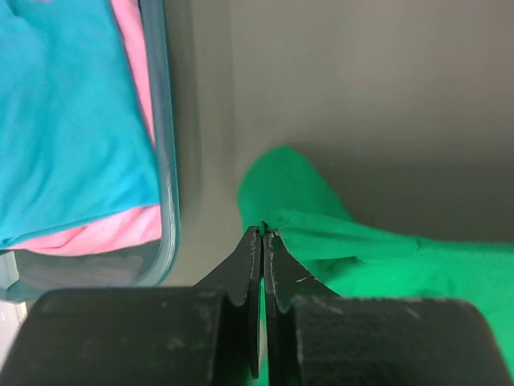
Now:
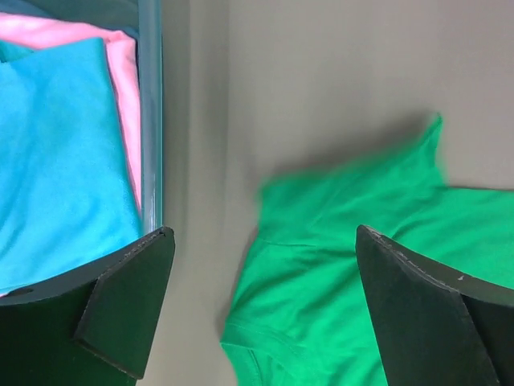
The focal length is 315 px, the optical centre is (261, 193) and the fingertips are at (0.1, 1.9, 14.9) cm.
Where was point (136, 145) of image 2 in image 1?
[145, 84]
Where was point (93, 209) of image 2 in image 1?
[112, 148]
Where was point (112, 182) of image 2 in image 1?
[127, 122]
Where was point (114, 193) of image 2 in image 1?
[129, 132]
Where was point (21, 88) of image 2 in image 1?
[36, 41]
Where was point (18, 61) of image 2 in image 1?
[30, 12]
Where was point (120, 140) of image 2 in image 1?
[131, 80]
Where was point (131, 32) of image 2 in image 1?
out of view
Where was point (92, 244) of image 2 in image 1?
[114, 183]
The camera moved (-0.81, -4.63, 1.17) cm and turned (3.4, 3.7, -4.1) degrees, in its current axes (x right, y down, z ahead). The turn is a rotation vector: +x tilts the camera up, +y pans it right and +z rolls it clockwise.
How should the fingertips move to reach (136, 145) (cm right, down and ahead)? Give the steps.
Same point in image 1: (145, 84)
Lens distortion: small
Without the rotation = (145, 84) rotated by (-3.4, -3.7, 4.1) degrees = (131, 93)
Disparity in y = 93 - 145 = -52 px
Pixels from centre = 93 - 193 = -100 px
Depth = (focal length * move down - pixels from centre * move ahead) / disparity = (315 * (-4.63) - (-100) * 1.17) / (-52) = (-1458.45 - (-117)) / (-52) = -1341.45 / (-52) = 25.8 cm
Right of the camera = (x - centre x) * depth / focal length = (136 - 261) * 25.8 / 315 = -10.2 cm
Down from the camera = (y - centre y) * depth / focal length = (145 - 193) * 25.8 / 315 = -3.9 cm
From the fingertips = (right, down, depth) - fingertips = (-10.2, -3.9, 25.8) - (0.1, 1.9, 14.9) = (-10.3, -5.8, 10.9) cm
Would the fingertips close on that exact spot? no
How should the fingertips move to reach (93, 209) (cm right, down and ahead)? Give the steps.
Same point in image 1: (112, 148)
Lens distortion: small
Without the rotation = (112, 148) rotated by (-3.4, -3.7, 4.1) degrees = (91, 154)
Disparity in y = 154 - 209 = -55 px
Pixels from centre = 154 - 193 = -39 px
Depth = (focal length * move down - pixels from centre * move ahead) / disparity = (315 * (-4.63) - (-39) * 1.17) / (-55) = (-1458.45 - (-45.63)) / (-55) = -1412.82 / (-55) = 25.7 cm
Right of the camera = (x - centre x) * depth / focal length = (93 - 261) * 25.7 / 315 = -13.7 cm
Down from the camera = (y - centre y) * depth / focal length = (209 - 193) * 25.7 / 315 = 1.3 cm
From the fingertips = (right, down, depth) - fingertips = (-13.7, 1.3, 25.7) - (0.1, 1.9, 14.9) = (-13.8, -0.6, 10.8) cm
Would the fingertips close on that exact spot? no
